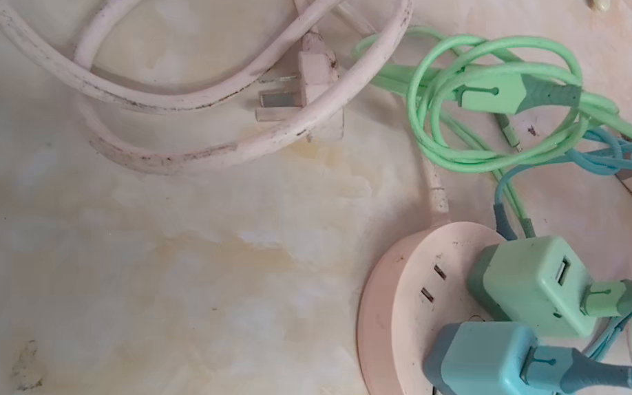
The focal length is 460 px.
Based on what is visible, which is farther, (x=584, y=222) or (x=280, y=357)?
(x=584, y=222)

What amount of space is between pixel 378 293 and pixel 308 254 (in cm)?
3.6

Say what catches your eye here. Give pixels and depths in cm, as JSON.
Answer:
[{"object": "green plug", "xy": [529, 285], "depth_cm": 17.7}, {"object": "blue plug", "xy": [493, 381], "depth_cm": 15.5}]

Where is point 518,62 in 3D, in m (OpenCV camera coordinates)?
(0.070, -0.043, 0.151)

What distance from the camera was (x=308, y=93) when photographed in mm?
192

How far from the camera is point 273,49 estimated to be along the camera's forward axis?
0.717 feet

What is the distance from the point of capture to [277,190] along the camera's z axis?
212 mm

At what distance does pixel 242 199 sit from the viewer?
205mm

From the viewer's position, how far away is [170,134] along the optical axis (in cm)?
19.8

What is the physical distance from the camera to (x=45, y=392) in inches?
6.40

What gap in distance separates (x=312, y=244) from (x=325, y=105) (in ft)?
0.260

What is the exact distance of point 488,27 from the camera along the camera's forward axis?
30.7cm

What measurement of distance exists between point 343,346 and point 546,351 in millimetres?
91

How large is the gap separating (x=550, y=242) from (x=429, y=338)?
0.065 metres

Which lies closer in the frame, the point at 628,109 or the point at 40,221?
the point at 40,221

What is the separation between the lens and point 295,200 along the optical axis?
0.215 metres

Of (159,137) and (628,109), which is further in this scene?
(628,109)

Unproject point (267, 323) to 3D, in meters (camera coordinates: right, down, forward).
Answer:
(-0.019, 0.050, 0.197)
